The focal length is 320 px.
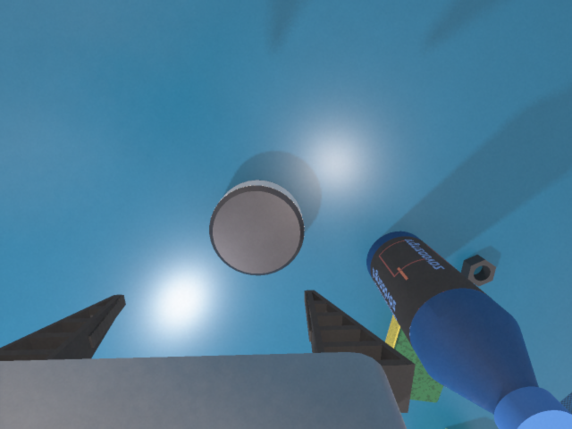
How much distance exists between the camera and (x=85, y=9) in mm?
262

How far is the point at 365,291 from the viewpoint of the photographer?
0.337m

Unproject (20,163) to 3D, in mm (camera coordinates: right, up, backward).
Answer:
(-246, 48, -295)

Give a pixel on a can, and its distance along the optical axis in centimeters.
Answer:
(256, 228), 27.9 centimeters

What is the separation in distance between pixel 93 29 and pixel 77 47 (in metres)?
0.021

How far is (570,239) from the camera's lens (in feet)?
1.063

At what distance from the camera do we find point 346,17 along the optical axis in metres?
0.266

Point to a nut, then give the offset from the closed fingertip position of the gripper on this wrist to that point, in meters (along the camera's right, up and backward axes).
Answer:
(482,274), offset (0.239, -0.019, -0.161)

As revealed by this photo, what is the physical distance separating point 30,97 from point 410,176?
0.350 meters

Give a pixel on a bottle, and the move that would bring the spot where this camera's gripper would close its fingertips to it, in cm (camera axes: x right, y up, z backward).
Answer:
(461, 334), offset (13.7, -2.5, -1.4)

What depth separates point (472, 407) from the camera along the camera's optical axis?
382mm

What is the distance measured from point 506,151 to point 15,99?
44.6 cm

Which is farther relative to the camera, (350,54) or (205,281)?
(205,281)

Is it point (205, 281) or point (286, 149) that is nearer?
point (286, 149)

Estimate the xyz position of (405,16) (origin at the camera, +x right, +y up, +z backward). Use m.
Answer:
(0.100, 0.166, -0.266)

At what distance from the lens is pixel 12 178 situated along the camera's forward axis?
0.299m

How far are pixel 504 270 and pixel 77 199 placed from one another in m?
0.435

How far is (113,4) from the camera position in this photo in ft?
0.856

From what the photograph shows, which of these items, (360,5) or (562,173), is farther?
(562,173)

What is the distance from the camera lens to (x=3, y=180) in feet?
0.982
